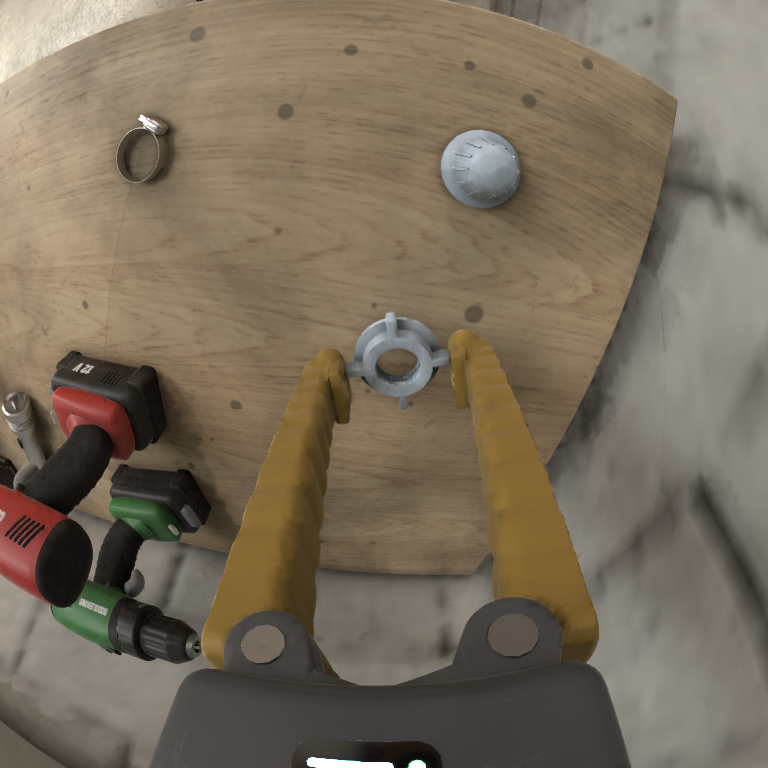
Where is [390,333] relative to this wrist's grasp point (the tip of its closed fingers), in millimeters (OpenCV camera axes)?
(-6, -22, -20)

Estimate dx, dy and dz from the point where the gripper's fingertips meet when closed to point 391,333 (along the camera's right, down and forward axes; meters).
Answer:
(-0.005, -0.022, -0.020)

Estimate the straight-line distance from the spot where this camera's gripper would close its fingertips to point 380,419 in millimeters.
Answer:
94

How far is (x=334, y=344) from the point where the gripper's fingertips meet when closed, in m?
0.067

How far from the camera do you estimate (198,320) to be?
0.260m

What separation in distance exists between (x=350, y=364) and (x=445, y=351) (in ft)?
0.207

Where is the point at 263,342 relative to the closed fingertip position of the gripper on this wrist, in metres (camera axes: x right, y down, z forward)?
(-0.106, -0.024, 0.039)

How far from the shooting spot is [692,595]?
0.524 feet

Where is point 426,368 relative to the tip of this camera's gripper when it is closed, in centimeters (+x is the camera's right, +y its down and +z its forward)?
(1.7, -0.1, -0.7)

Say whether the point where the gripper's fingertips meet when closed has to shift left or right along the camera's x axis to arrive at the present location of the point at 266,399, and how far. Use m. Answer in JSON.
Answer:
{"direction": "left", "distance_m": 0.114}

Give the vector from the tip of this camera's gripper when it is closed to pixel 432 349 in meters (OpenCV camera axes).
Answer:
(0.022, -0.014, -0.003)

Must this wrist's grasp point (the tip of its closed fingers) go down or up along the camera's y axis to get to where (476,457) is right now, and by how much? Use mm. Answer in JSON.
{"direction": "down", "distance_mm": 83}

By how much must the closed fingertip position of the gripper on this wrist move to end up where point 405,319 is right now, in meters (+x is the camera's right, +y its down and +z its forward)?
(0.004, -0.032, -0.012)

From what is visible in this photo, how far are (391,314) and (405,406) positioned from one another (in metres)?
0.065

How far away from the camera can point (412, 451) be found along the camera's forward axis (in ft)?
1.116

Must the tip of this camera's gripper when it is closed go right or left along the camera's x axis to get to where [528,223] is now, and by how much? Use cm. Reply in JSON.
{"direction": "right", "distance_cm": 9.1}

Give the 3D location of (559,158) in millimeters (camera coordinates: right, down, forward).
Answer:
(120, -154, 189)

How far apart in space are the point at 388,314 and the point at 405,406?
6.5 centimetres

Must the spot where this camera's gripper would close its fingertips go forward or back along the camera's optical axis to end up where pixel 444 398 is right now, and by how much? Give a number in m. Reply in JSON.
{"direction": "forward", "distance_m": 0.071}

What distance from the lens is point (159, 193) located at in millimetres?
199
